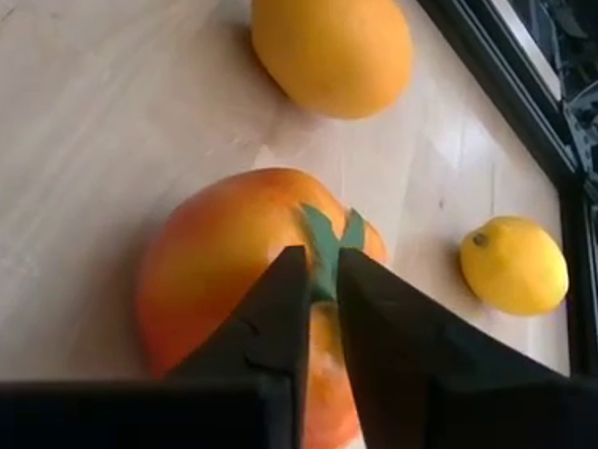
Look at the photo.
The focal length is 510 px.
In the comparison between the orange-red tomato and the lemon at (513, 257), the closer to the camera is the orange-red tomato.
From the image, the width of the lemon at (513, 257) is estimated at 5.3 centimetres.
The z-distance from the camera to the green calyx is 12.2 centimetres.
